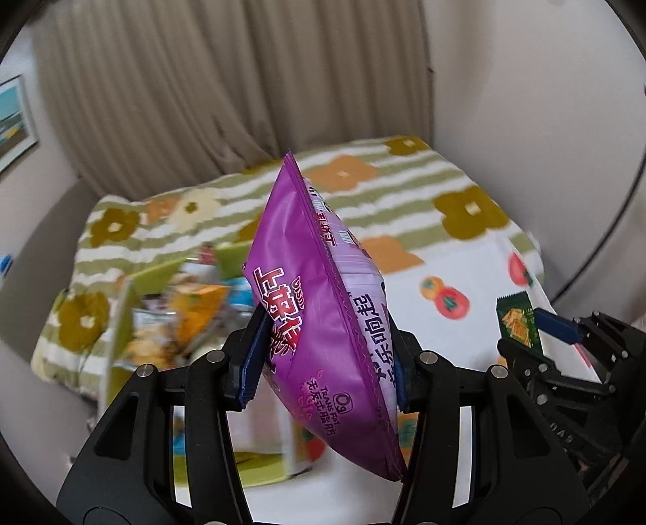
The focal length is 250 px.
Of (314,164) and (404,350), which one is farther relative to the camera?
(314,164)

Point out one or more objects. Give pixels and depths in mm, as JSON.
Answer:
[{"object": "purple bag", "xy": [319, 307], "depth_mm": 85}, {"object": "green-edged box", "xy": [121, 319], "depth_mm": 278}, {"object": "bed", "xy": [403, 190], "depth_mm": 880}]

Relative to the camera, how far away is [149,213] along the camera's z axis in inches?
40.47

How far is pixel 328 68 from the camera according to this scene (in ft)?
3.283

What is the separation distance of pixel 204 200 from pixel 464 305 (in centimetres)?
105.3

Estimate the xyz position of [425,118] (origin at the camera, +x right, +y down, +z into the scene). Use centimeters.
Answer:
(57.8, -71.3, 115.8)

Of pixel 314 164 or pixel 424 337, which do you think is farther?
pixel 314 164

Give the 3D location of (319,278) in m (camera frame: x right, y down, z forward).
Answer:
(0.000, 0.011, 0.089)

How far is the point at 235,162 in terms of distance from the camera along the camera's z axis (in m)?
1.224

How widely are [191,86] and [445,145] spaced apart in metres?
1.331

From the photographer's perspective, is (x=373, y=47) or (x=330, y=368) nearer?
(x=330, y=368)

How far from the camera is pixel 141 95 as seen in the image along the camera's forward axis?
2.779 feet

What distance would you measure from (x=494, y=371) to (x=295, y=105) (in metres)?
1.295

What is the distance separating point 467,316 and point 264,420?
327 millimetres

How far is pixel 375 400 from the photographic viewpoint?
0.227ft

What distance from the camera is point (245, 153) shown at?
120.5 cm

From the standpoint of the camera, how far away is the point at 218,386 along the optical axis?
0.219 feet

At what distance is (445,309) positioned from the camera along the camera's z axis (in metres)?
0.355
